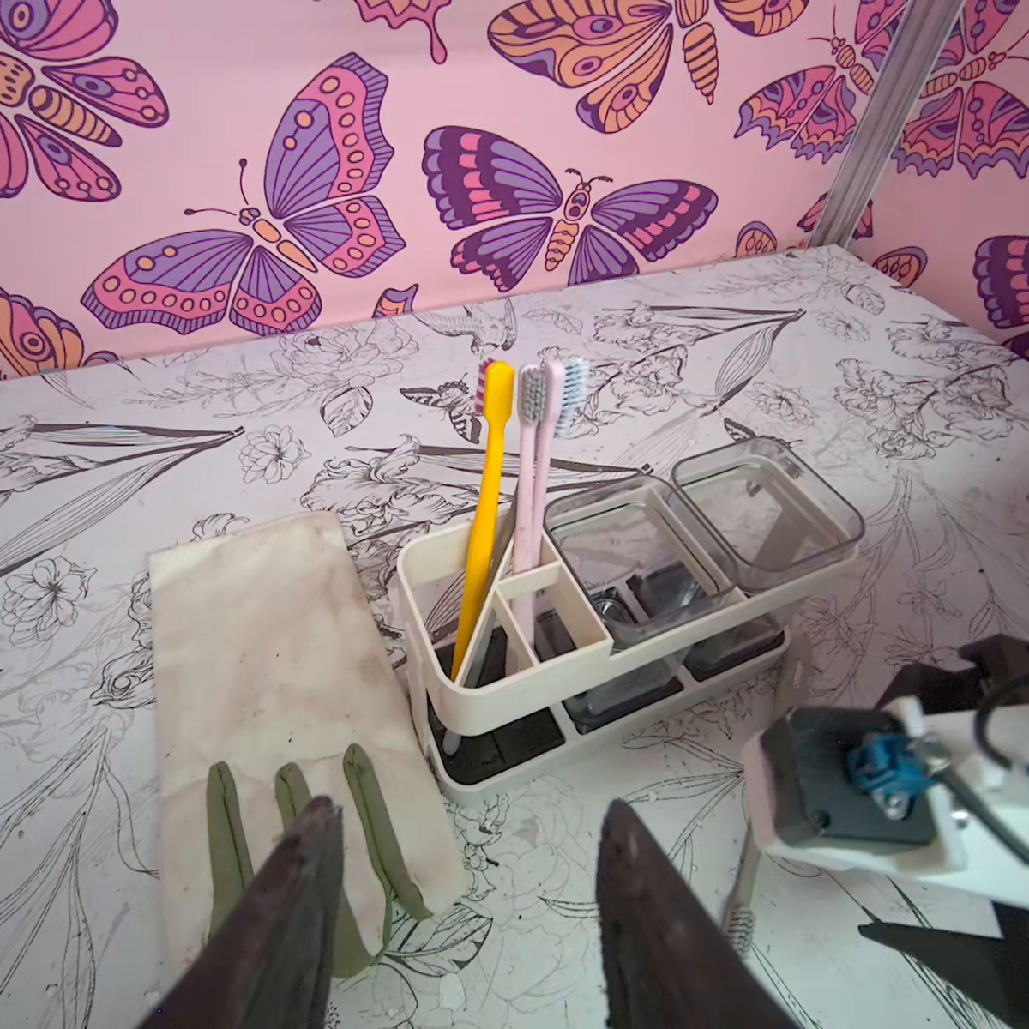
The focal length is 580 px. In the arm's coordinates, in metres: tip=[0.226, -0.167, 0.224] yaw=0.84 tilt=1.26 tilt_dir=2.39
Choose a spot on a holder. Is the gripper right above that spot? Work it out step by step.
Holder: pixel (416, 624)
Where the gripper would land: (448, 1015)
Error right in the image ≈ -0.018 m
Error up in the image ≈ 0.104 m
Image right, in the arm's axes = (cos(yaw), sin(yaw)) = (cos(0.84), sin(0.84)) = (0.667, 0.745)
Image up, in the arm's axes = (-sin(yaw), cos(yaw)) = (-0.745, 0.667)
Move = error right × image right + error up × image up = -0.018 × (0.667, 0.745) + 0.104 × (-0.745, 0.667) = (-0.089, 0.056) m
New position = tip + move = (0.226, -0.167) + (-0.089, 0.056) = (0.137, -0.111) m
Length of the move = √((-0.089)² + 0.056²) = 0.105 m
Lined up (within 0.02 m)? 0.105 ≥ 0.02, so no
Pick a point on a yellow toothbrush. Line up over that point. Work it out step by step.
Yellow toothbrush: pixel (489, 498)
Where the gripper would land: (448, 1015)
Error right in the image ≈ 0.012 m
Error up in the image ≈ 0.156 m
Image right, in the arm's axes = (cos(yaw), sin(yaw)) = (cos(0.84), sin(0.84)) = (0.667, 0.745)
Image up, in the arm's axes = (-sin(yaw), cos(yaw)) = (-0.745, 0.667)
Move = error right × image right + error up × image up = 0.012 × (0.667, 0.745) + 0.156 × (-0.745, 0.667) = (-0.108, 0.113) m
New position = tip + move = (0.226, -0.167) + (-0.108, 0.113) = (0.118, -0.054) m
Length of the move = √((-0.108)² + 0.113²) = 0.156 m
Lined up before the move (within 0.02 m)? 0.156 ≥ 0.02, so no
